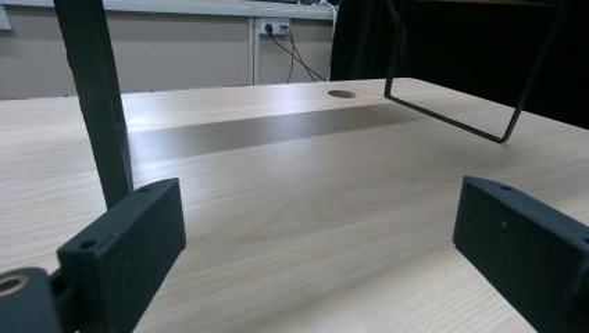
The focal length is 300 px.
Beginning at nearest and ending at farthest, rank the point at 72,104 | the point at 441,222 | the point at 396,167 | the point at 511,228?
the point at 511,228 < the point at 441,222 < the point at 396,167 < the point at 72,104

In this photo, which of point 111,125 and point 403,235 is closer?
point 111,125

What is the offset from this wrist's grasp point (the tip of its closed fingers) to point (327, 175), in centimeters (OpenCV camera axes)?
(2.2, 0.1, 18.0)

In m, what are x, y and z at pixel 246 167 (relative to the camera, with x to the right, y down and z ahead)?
(-0.047, 0.000, 0.298)

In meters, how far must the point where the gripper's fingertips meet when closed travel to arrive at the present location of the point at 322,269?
0.090

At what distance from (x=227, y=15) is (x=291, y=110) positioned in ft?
3.389

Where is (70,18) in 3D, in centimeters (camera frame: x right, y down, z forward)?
(-9.4, -6.3, 12.6)

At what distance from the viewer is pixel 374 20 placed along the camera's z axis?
128.5 cm

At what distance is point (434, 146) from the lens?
38.6cm

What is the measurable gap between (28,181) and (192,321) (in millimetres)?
220

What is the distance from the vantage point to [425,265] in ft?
0.637

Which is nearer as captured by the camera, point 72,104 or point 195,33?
point 72,104

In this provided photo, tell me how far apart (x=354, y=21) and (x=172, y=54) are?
79.6cm

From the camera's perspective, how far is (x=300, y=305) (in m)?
0.160

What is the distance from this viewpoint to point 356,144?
1.205ft

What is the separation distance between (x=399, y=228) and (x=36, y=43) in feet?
4.708

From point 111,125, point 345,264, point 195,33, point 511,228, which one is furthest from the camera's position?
point 195,33

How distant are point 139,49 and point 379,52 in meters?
1.018

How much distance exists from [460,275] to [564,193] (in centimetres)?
20.9

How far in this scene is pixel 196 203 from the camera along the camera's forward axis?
24.0cm

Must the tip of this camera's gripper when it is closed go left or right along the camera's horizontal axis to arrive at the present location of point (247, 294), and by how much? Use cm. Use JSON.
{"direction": "left", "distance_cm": 3.5}

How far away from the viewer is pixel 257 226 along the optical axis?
0.715ft

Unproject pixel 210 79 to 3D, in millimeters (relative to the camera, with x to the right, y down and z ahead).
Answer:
(-385, -401, 1384)

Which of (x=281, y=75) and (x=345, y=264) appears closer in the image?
(x=345, y=264)

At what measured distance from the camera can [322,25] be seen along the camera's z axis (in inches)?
60.82

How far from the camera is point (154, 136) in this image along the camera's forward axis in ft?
1.150

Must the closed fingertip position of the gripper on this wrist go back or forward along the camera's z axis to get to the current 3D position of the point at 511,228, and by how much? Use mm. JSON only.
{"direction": "back", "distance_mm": 41}
